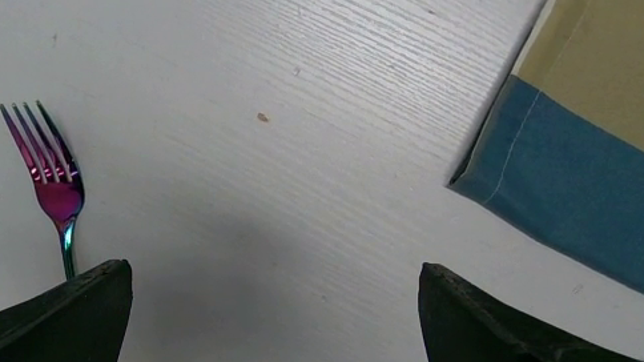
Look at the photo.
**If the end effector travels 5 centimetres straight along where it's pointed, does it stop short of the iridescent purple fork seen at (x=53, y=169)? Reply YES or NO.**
YES.

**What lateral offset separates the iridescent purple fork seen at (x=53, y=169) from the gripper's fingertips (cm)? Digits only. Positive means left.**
+12.3

